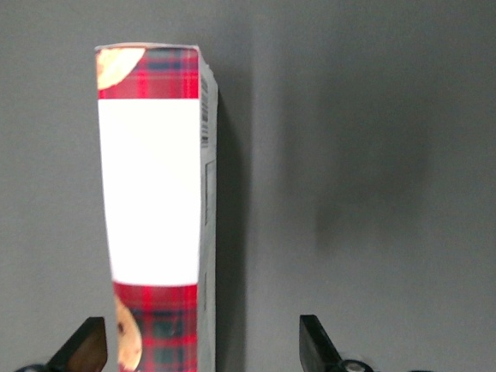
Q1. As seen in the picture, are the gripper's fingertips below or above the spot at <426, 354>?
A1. above

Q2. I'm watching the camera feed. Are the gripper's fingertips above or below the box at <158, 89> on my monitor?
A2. below

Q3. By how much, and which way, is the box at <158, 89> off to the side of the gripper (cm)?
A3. left 1.2 cm

